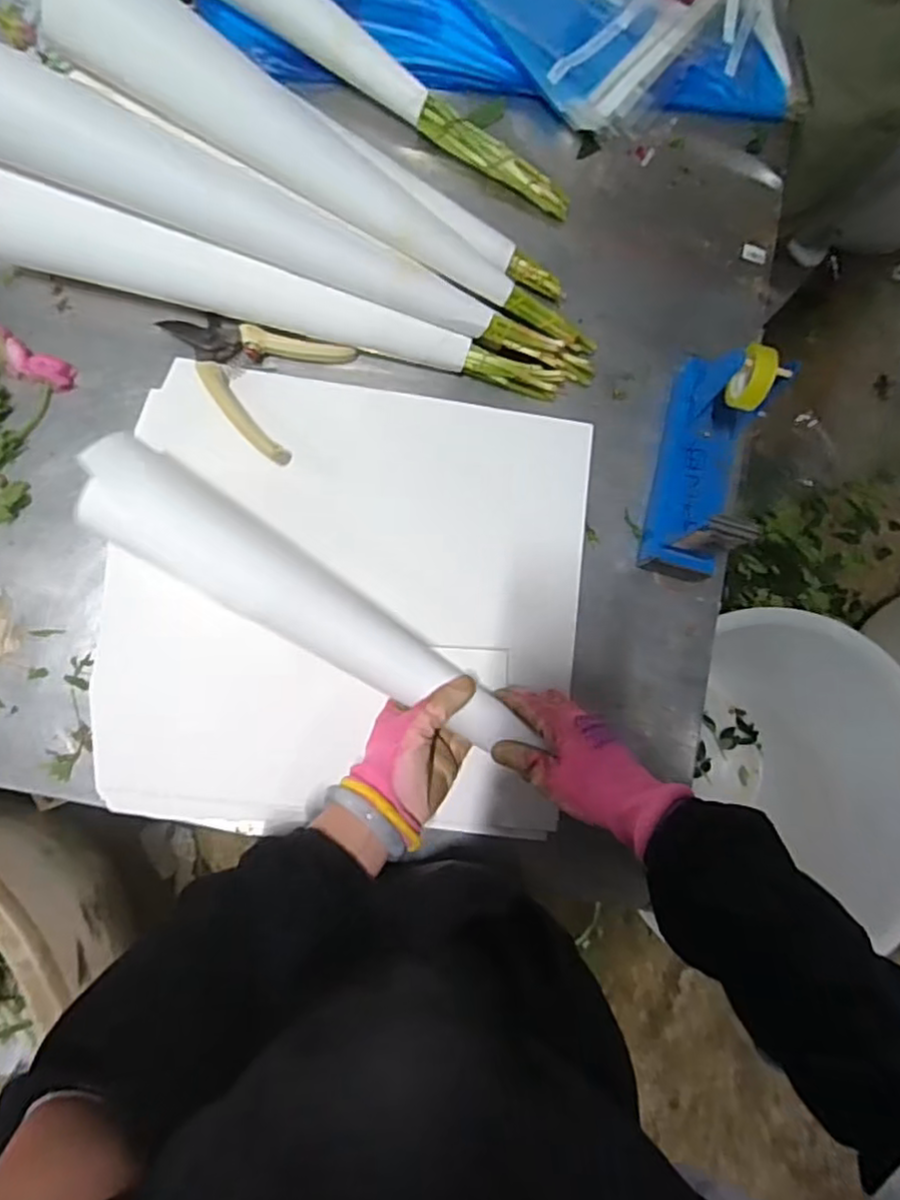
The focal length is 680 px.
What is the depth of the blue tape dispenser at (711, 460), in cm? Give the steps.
Opposite edges: (751, 344), (662, 569)
True size ≈ 21.2 cm
Apparent size = √((751 - 662)² + (569 - 344)²) = 242 px
Distance from the camera = focal length · true size / apparent size = 680 · 21.2 / 242 = 59.6 cm
